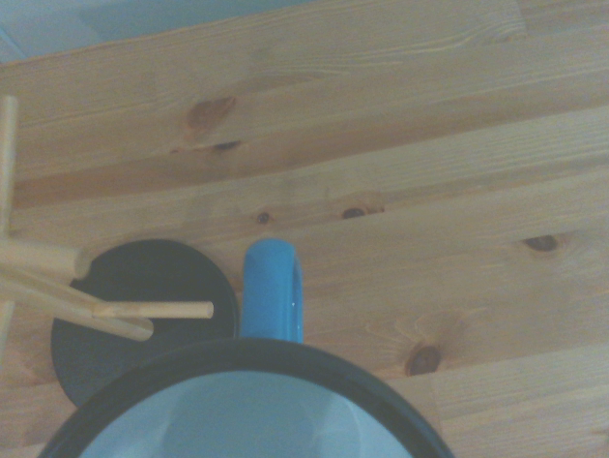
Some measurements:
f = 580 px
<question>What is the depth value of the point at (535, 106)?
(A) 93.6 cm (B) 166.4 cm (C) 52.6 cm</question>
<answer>C</answer>
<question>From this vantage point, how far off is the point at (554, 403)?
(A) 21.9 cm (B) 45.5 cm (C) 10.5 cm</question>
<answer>B</answer>
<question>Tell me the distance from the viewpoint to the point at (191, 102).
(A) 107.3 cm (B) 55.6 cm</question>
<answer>B</answer>
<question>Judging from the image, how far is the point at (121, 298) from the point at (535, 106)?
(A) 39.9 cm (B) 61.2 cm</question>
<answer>A</answer>
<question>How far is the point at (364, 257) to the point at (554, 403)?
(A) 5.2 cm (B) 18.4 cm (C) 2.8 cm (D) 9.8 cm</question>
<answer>B</answer>
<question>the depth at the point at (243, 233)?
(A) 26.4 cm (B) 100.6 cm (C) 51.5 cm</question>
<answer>C</answer>
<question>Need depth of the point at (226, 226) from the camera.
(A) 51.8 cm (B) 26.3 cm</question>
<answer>A</answer>
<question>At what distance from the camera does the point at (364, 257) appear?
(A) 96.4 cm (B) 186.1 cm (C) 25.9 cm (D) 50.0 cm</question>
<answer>D</answer>
